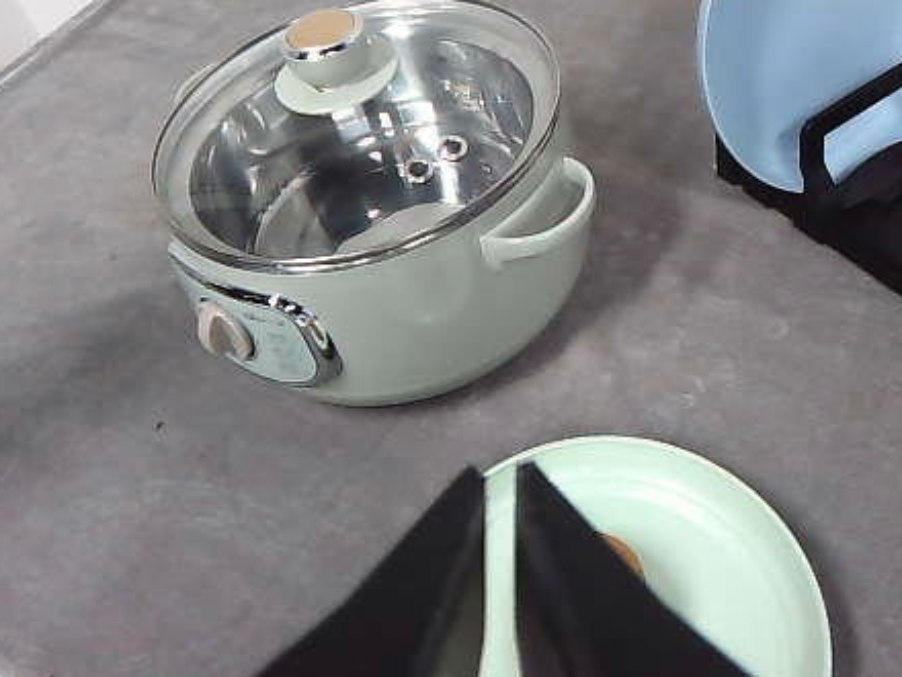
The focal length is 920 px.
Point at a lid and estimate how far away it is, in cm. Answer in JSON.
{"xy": [277, 134], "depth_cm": 57.7}
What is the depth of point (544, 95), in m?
0.516
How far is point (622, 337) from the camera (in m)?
0.560
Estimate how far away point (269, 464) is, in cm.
54.6
